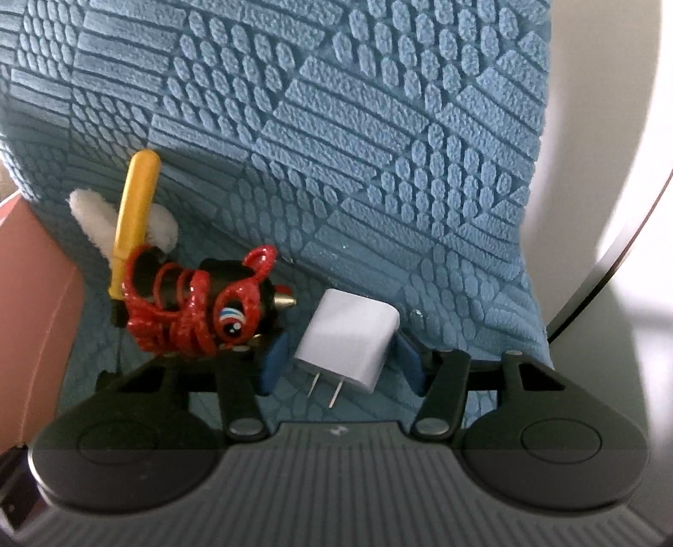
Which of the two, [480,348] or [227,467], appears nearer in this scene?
[227,467]

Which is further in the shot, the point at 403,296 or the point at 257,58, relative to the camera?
the point at 403,296

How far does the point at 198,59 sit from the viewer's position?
0.297ft

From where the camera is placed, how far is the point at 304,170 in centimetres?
12.3

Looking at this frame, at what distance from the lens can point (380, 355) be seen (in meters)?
0.13

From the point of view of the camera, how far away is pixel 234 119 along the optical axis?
0.11m

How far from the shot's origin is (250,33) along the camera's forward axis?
83 millimetres

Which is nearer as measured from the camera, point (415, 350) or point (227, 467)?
point (227, 467)

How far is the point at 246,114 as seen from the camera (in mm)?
108

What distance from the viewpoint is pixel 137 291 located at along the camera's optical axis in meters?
0.12

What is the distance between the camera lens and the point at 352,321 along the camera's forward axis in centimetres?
13.3

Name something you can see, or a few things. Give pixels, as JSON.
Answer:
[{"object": "bright white wall", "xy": [613, 102]}]

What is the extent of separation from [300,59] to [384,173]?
5.4 cm

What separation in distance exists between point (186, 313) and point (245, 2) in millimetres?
118

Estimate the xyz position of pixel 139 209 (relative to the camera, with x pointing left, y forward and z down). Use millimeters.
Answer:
(93, 126, -29)

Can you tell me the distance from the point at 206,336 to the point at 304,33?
0.376 feet

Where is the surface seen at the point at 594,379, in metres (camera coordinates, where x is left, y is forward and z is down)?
(-0.246, 0.214, 0.104)

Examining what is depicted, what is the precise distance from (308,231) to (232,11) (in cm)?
9.9
